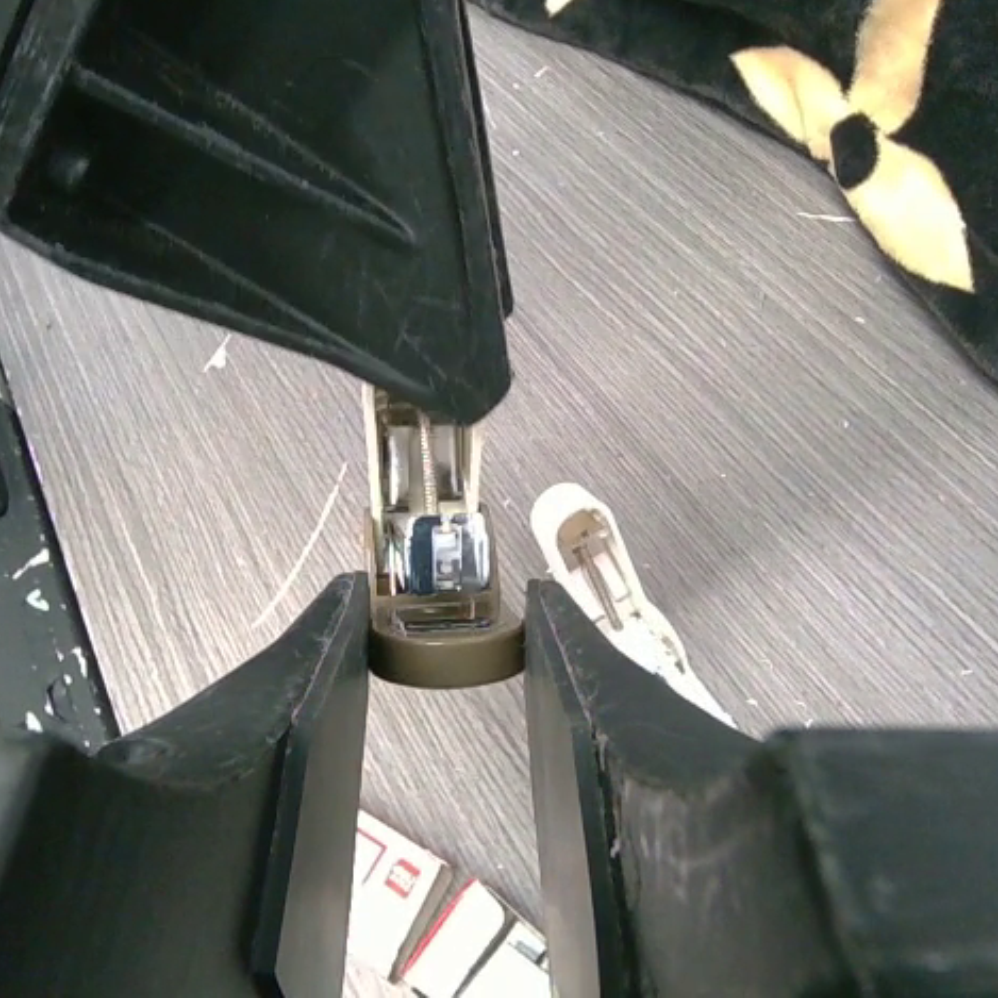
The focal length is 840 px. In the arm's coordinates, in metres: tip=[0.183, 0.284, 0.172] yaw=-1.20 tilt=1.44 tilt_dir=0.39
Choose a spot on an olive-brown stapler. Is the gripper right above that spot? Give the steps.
Olive-brown stapler: pixel (433, 616)
Where the gripper would land: (448, 597)
Error right in the image ~ 0.000 m
Error up in the image ~ -0.009 m
Image right, in the arm's axes = (cos(yaw), sin(yaw)) = (cos(-1.20), sin(-1.20)) = (0.362, -0.932)
Image up, in the arm's axes = (-sin(yaw), cos(yaw)) = (0.932, 0.362)
Move = error right * image right + error up * image up = 0.000 * (0.362, -0.932) + (-0.009) * (0.932, 0.362) = (-0.008, -0.003) m
Target = tip + move = (0.183, 0.284) + (-0.008, -0.003) = (0.175, 0.281) m
Distance to move = sqrt((-0.008)**2 + (-0.003)**2) = 0.009 m
Lined up (within 0.02 m)? 0.009 < 0.02, so yes
